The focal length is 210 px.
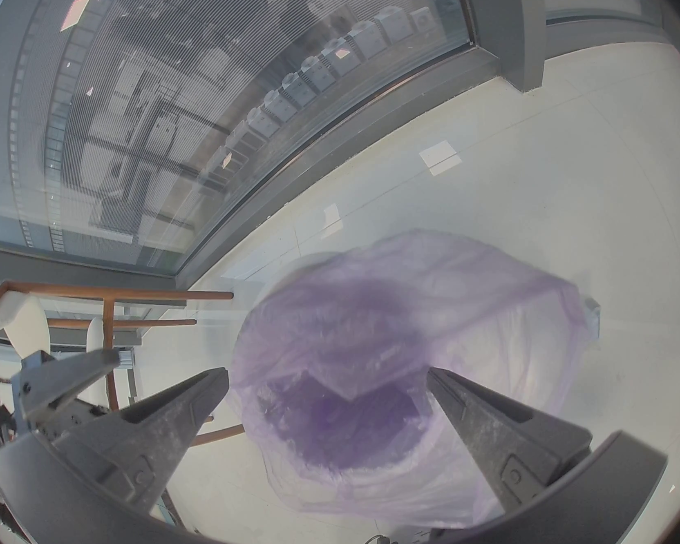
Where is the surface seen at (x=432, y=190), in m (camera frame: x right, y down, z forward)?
(0.176, -0.154, 0.366)

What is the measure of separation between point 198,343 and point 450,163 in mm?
1020

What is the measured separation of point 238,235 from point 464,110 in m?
0.70

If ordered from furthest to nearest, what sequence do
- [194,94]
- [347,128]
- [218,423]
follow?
[218,423]
[347,128]
[194,94]

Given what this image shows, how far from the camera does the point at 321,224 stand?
1.598 feet

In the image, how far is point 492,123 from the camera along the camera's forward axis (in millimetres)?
309

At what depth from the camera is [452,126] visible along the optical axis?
34.9 centimetres

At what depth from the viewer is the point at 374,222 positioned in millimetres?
419

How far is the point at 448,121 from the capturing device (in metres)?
0.35

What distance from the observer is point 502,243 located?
0.976 ft

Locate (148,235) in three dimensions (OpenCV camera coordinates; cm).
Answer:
(-69.6, -13.4, 58.2)

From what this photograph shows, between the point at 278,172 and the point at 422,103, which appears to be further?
the point at 278,172

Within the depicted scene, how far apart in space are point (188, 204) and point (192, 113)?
31.9 cm

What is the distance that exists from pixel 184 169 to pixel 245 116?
0.23 metres

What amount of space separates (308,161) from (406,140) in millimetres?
241

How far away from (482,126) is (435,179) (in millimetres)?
157

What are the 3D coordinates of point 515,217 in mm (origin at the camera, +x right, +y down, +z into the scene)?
(296, -90, 289)

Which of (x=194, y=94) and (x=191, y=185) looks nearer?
(x=194, y=94)

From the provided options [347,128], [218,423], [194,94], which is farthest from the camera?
[218,423]

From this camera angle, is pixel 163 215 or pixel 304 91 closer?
pixel 304 91

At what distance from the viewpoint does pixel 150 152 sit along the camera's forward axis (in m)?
0.34

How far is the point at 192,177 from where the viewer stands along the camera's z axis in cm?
47.7

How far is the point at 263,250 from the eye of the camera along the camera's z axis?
0.58 meters
